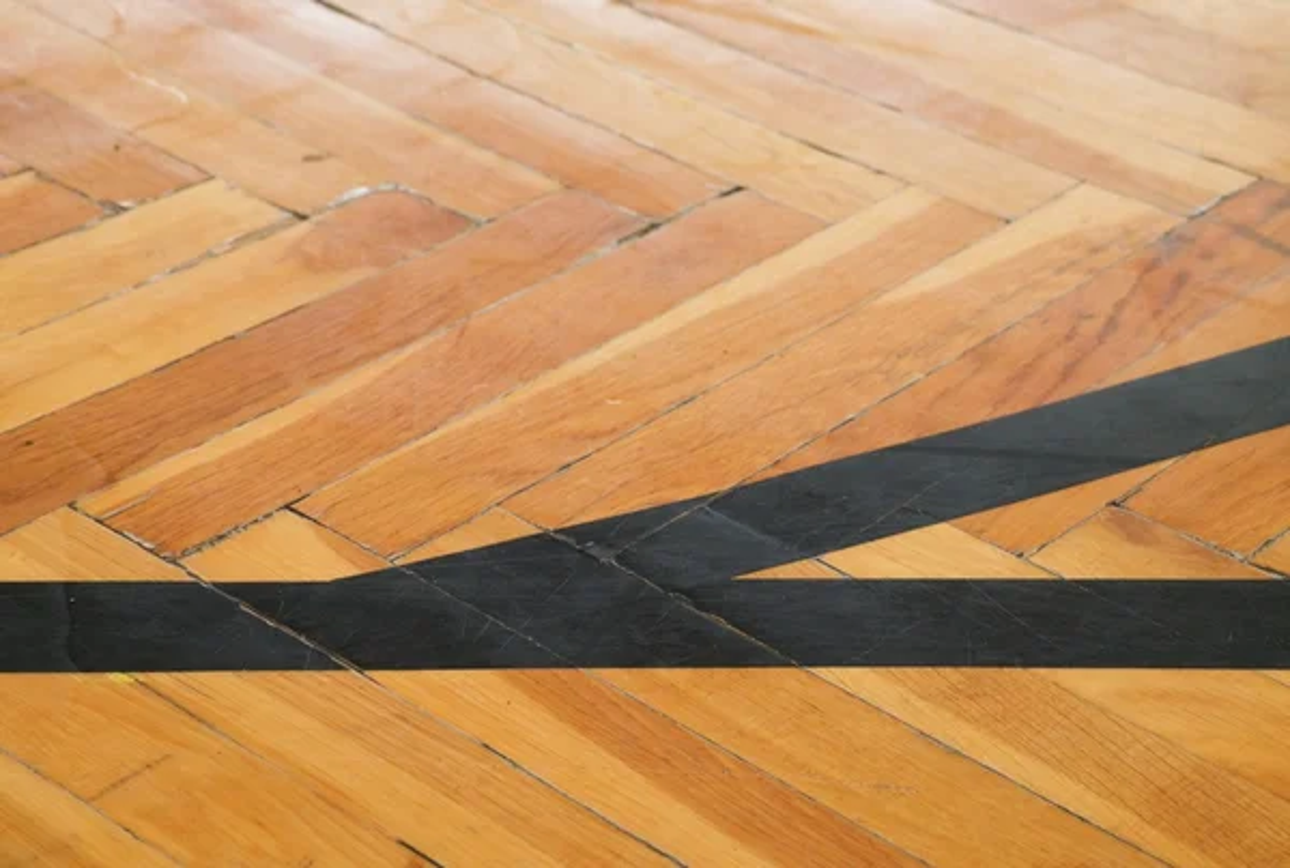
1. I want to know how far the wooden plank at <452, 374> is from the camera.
101.1 centimeters
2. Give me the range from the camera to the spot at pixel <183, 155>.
113.8 centimeters
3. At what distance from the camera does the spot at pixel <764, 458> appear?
97.5 centimeters
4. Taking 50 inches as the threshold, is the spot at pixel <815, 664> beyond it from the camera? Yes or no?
no
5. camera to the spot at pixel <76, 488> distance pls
94.7 centimeters
